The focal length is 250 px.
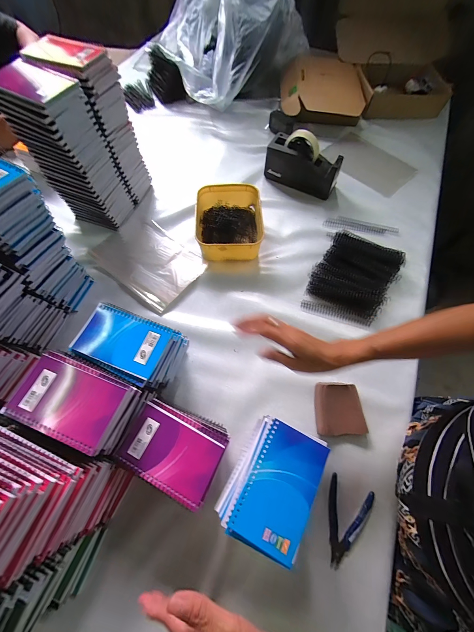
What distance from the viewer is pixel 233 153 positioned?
2.625 ft

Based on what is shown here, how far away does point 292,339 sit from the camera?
0.34 metres

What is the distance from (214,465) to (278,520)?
0.10m

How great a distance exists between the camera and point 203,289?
57.8 cm

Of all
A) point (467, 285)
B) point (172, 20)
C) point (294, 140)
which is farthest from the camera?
point (467, 285)

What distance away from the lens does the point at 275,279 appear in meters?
0.59

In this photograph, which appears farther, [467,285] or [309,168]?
[467,285]

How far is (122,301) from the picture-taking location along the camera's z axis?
574mm

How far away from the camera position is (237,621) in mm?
212

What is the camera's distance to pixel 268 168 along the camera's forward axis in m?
0.72

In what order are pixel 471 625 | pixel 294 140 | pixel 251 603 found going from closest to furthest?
1. pixel 471 625
2. pixel 251 603
3. pixel 294 140

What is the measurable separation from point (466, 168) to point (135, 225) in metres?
1.33

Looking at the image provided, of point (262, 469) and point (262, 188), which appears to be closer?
point (262, 469)

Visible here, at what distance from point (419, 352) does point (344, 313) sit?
21.7cm

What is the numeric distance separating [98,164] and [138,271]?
0.23 metres

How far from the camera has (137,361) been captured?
0.37m

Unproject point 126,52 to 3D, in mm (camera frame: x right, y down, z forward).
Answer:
(-505, -1208, 1137)

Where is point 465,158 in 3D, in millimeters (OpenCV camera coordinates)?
(929, -641, 1007)

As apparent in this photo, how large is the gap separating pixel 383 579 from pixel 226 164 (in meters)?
1.04

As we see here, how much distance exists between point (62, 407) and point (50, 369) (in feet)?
0.18

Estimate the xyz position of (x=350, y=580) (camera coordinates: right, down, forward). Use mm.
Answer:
(169, 397, 371)

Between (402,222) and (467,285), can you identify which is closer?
(402,222)

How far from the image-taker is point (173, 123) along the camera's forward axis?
892 millimetres
